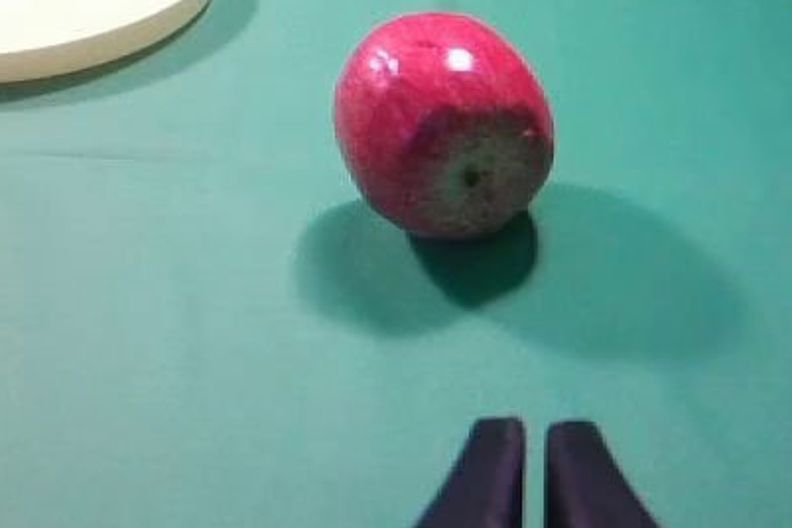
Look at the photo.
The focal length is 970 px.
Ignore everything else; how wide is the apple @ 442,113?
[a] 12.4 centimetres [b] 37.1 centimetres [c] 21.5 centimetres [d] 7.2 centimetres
d

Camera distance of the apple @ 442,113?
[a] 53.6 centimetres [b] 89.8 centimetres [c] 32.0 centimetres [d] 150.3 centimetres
c

